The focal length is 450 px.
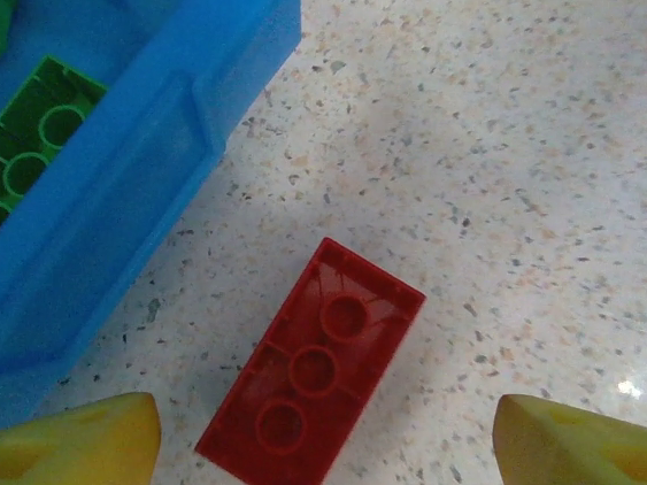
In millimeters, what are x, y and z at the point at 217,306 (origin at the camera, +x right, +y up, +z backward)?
(-33, -20, -138)

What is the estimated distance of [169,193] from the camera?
11.3cm

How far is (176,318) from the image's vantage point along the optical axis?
0.449 ft

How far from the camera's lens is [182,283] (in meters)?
0.139

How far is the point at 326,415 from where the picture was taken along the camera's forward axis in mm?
113

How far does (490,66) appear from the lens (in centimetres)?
15.8

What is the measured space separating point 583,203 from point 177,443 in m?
0.150

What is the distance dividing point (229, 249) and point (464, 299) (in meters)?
0.076

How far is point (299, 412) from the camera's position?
112mm

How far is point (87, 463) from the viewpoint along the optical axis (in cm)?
6.6

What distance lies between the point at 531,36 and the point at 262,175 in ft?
0.355

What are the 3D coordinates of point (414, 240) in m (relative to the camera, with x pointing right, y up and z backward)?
(0.029, 0.000, -0.144)

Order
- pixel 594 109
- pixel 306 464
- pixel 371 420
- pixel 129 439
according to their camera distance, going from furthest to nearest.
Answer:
pixel 594 109, pixel 371 420, pixel 306 464, pixel 129 439

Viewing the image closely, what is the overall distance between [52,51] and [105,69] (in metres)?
0.020

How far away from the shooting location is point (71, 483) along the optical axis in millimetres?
62

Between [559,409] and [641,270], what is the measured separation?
9.1cm

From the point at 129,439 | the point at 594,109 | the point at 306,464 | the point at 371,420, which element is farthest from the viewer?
the point at 594,109

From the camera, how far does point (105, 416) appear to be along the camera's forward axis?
77mm

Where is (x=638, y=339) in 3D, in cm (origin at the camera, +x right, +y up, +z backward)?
(10.0, -3.1, -14.0)

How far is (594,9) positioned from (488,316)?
4.71 inches

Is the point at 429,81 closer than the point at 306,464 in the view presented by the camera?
No

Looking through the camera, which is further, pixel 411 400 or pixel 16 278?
pixel 411 400

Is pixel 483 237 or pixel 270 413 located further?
pixel 483 237
